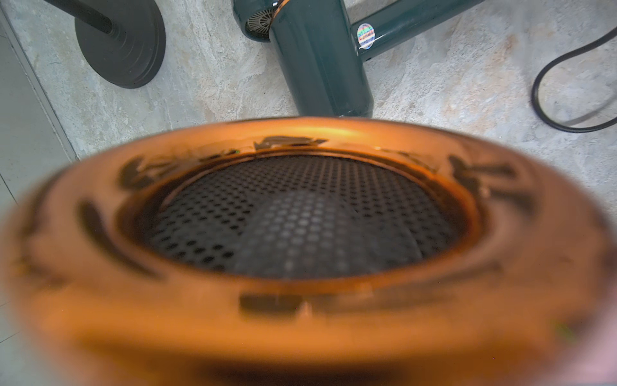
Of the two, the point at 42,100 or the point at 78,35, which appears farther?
the point at 42,100

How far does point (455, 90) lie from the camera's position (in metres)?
0.24

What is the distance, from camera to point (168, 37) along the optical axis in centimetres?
25.9

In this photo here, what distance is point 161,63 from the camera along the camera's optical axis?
0.27 meters

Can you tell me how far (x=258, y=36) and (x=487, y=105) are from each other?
0.26m

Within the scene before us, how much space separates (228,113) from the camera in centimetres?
26.8

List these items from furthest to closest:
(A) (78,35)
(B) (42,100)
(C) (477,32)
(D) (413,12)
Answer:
(B) (42,100)
(A) (78,35)
(C) (477,32)
(D) (413,12)

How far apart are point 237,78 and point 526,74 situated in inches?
12.33

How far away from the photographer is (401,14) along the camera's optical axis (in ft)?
0.65

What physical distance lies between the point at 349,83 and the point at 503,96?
7.03 inches

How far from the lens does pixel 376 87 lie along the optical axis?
0.24 meters

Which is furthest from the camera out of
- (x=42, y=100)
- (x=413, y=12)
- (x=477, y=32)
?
(x=42, y=100)

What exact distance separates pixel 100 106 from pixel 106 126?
0.02m

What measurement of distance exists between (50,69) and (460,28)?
498 millimetres

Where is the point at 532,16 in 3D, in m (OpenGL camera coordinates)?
(0.231, 0.173, -0.215)

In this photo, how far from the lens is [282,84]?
254 millimetres

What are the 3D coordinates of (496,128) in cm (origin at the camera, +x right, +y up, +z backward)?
(21.9, 7.7, -23.9)

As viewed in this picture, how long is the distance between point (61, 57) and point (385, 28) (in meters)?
0.40

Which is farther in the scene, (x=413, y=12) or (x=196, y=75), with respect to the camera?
(x=196, y=75)

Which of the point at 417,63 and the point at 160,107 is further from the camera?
the point at 160,107

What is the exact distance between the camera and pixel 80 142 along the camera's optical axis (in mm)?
300

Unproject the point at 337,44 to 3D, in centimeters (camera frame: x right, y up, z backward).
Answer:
(3.2, 12.8, -18.6)

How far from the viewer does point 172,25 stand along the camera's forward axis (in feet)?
0.84
